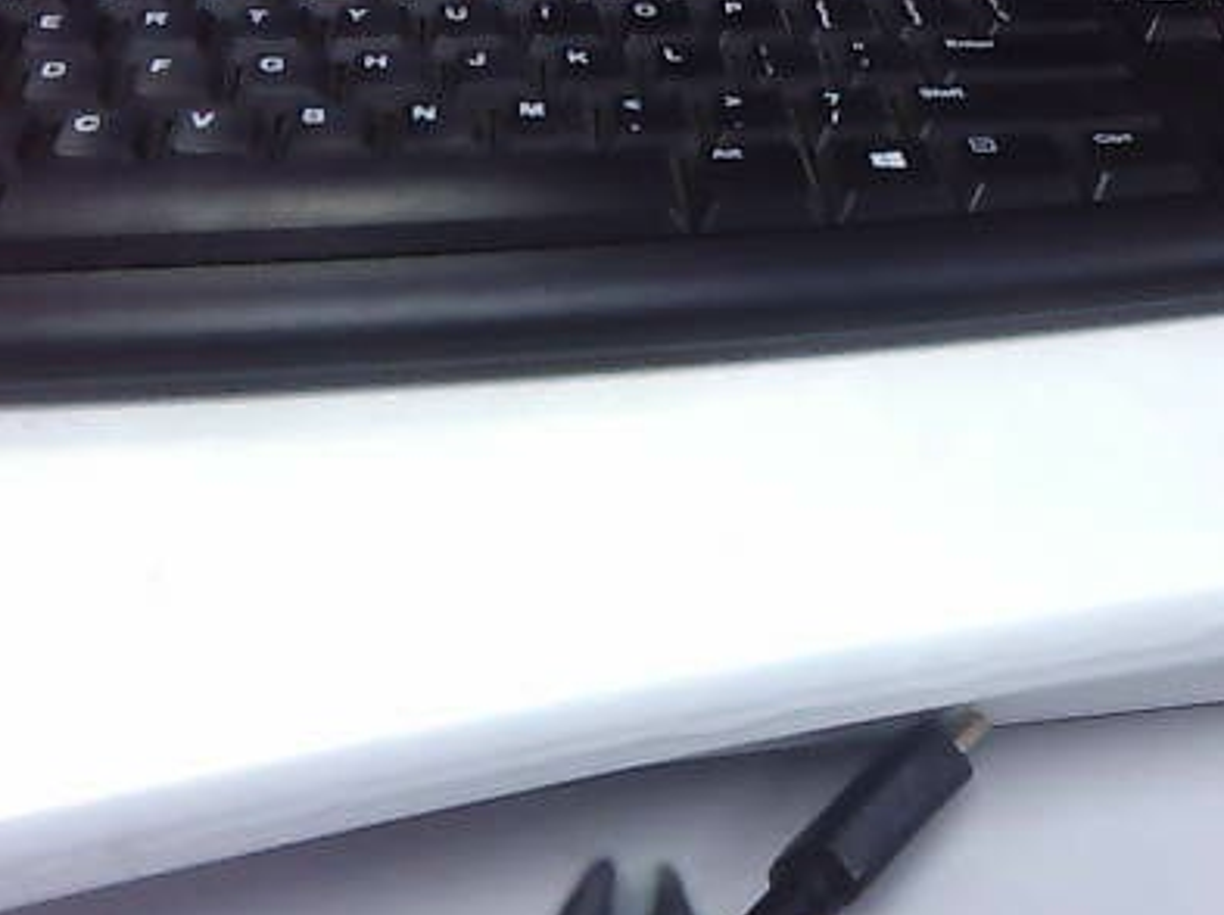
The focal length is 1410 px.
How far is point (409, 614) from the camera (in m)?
0.198
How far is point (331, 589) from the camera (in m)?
0.201
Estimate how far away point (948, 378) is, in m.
0.241
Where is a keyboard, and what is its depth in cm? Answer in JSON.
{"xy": [331, 144], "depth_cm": 25.0}
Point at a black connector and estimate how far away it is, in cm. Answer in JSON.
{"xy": [845, 851], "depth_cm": 20.5}
